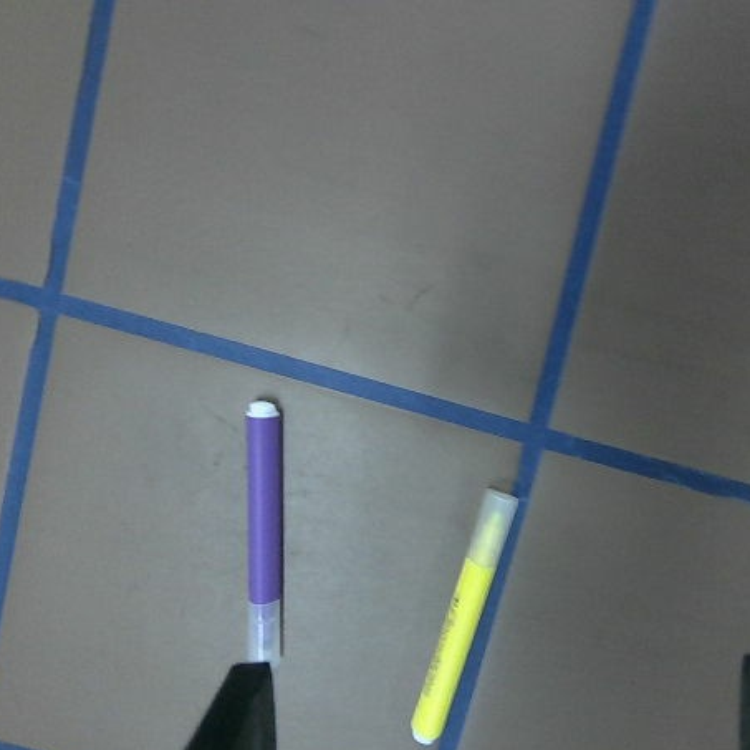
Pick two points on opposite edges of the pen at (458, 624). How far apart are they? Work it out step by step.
Physical span ~ 13.3 cm
Opposite edges: (420, 742), (502, 494)
Apparent span = sqrt((502 - 420)**2 + (742 - 494)**2) = 261 px
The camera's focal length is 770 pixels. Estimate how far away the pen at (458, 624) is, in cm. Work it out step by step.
Distance from the camera = focal length * physical span / apparent span = 770 * 13.3 / 261 = 39.2 cm
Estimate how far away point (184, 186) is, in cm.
36.3
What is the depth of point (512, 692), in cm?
39.4
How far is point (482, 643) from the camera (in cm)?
39.0
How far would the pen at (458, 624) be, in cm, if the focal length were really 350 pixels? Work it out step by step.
Distance from the camera = focal length * physical span / apparent span = 350 * 13.3 / 261 = 17.8 cm
